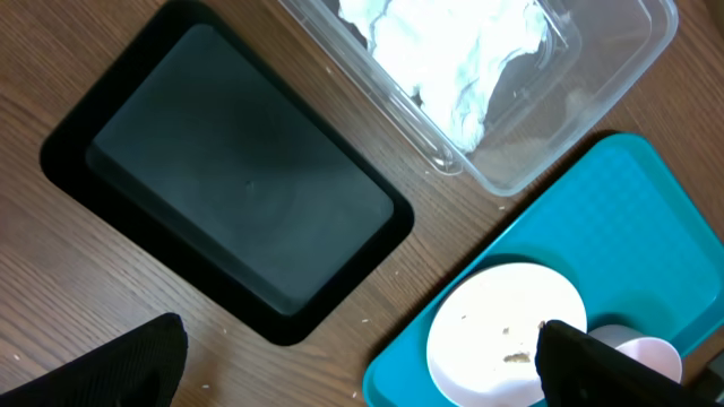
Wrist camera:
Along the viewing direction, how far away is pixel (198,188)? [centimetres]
about 34.2 centimetres

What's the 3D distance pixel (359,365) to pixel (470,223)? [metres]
about 0.200 metres

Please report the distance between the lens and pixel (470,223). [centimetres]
about 39.0 centimetres

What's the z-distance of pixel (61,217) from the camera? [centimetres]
about 32.9 centimetres

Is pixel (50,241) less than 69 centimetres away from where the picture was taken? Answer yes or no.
yes

